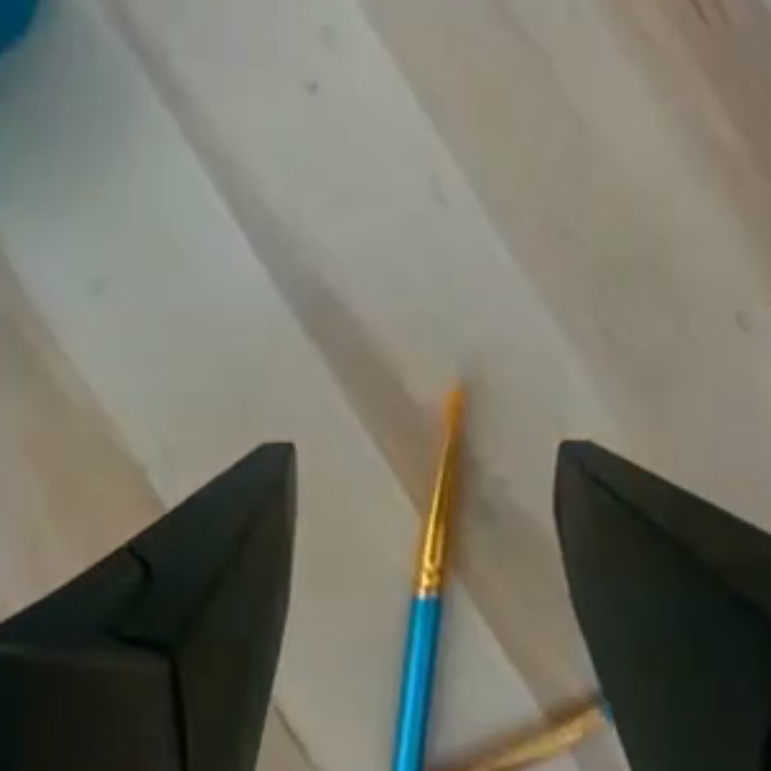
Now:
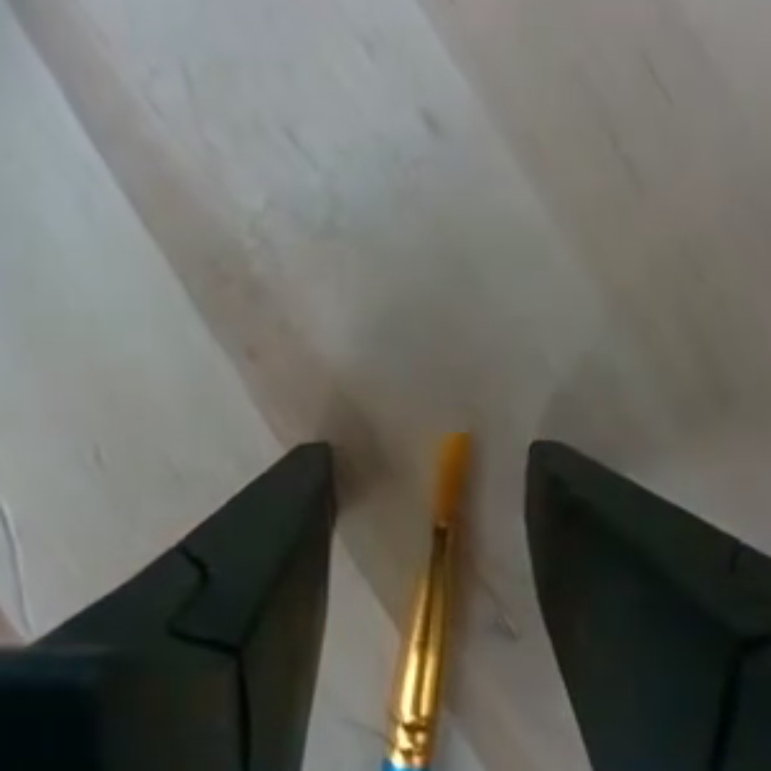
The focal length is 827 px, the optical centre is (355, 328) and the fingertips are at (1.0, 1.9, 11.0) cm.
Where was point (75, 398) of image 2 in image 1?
[210, 368]
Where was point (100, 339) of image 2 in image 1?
[228, 331]
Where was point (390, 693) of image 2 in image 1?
[416, 553]
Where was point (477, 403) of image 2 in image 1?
[469, 368]
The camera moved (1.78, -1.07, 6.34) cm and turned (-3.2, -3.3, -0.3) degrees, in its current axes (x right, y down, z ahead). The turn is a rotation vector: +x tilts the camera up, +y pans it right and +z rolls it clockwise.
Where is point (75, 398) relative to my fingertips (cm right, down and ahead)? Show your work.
Same point in image 1: (210, 368)
Lens distortion: small
Without the rotation = (210, 368) rotated by (3.2, 3.3, 0.3) degrees = (259, 321)
Parallax in x = 259 - 75 = 184 px
Pixels from centre = 259 - 355 = -96 px
Depth = (focal length · move right - pixels from centre · move ahead) / parallax = (827 · 1.78 - (-96) · 6.34) / 184 = (1472.06 - (-608.64)) / 184 = 2080.7 / 184 = 11.3 cm
Right of the camera = (x - centre x) · depth / focal length = (75 - 355) · 11.3 / 827 = -3.8 cm
Down from the camera = (y - centre y) · depth / focal length = (398 - 328) · 11.3 / 827 = 1.0 cm
From the fingertips = (right, down, depth) - fingertips = (-3.8, 1.0, 11.3) - (1.0, 1.9, 11.0) = (-4.8, -0.9, 0.3) cm
Between the fingers? maybe
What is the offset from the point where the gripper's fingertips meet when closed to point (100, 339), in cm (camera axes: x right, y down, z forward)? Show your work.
Same point in image 1: (228, 331)
Lens distortion: small
Without the rotation = (228, 331) rotated by (3.2, 3.3, 0.3) degrees = (276, 284)
Parallax in x = 276 - 100 = 176 px
Pixels from centre = 276 - 355 = -79 px
Depth = (focal length · move right - pixels from centre · move ahead) / parallax = (827 · 1.78 - (-79) · 6.34) / 176 = (1472.06 - (-500.86)) / 176 = 1972.92 / 176 = 11.2 cm
Right of the camera = (x - centre x) · depth / focal length = (100 - 355) · 11.2 / 827 = -3.5 cm
Down from the camera = (y - centre y) · depth / focal length = (339 - 328) · 11.2 / 827 = 0.1 cm
From the fingertips = (right, down, depth) - fingertips = (-3.5, 0.1, 11.2) - (1.0, 1.9, 11.0) = (-4.5, -1.8, 0.2) cm
Between the fingers? maybe
